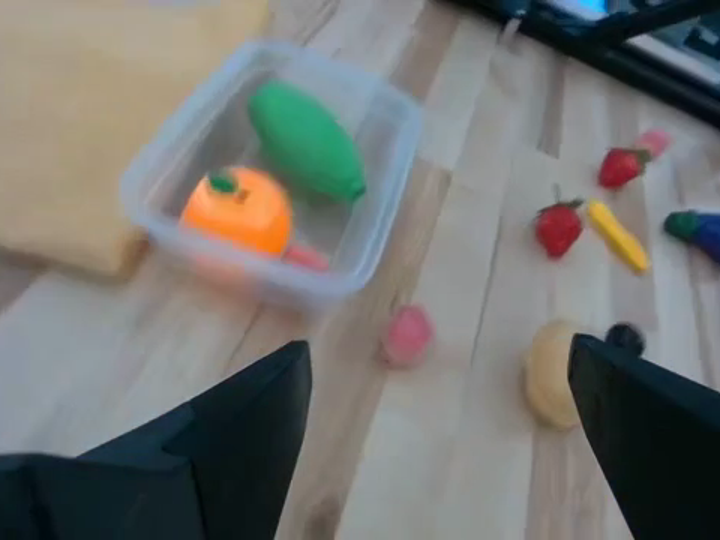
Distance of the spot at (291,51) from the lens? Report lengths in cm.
32 centimetres
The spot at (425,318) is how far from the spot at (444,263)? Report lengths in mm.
68 millimetres
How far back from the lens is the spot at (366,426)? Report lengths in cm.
24 centimetres
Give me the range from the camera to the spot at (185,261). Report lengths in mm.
257 millimetres
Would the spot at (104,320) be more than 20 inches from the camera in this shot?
no
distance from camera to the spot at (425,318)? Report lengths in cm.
26 centimetres
